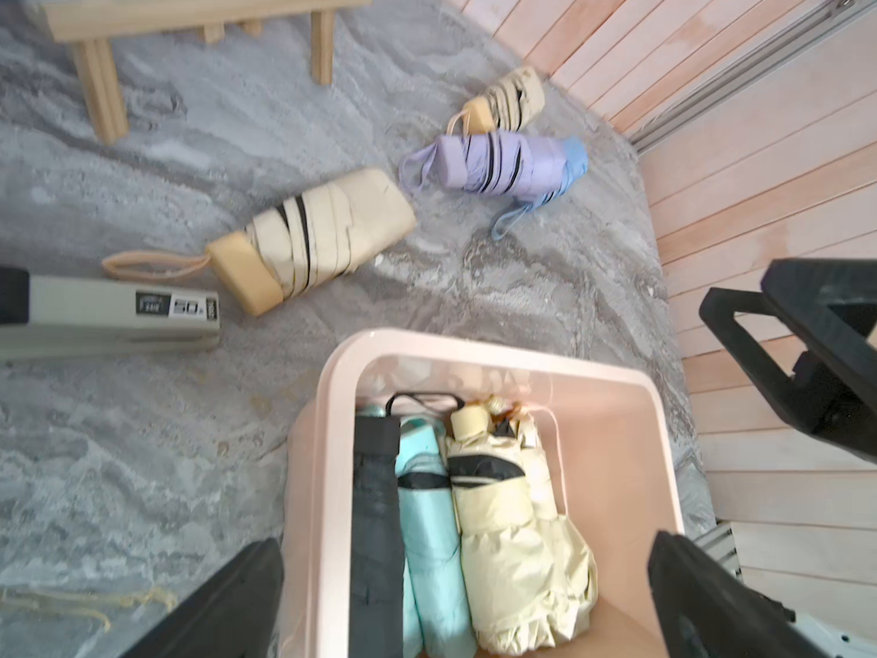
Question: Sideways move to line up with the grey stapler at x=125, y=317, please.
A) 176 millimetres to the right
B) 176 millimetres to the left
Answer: B) 176 millimetres to the left

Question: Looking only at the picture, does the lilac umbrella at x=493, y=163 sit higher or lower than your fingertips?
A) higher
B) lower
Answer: A) higher

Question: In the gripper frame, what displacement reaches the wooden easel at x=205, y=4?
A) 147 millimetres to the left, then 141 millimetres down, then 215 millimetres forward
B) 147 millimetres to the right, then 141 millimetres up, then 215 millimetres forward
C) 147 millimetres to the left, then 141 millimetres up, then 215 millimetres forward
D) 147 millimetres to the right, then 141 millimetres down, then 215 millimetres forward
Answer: C) 147 millimetres to the left, then 141 millimetres up, then 215 millimetres forward

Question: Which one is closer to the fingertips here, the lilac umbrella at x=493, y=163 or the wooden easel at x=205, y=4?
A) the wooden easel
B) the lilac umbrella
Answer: A) the wooden easel

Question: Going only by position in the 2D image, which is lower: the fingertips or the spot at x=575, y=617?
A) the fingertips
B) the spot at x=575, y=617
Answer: B) the spot at x=575, y=617

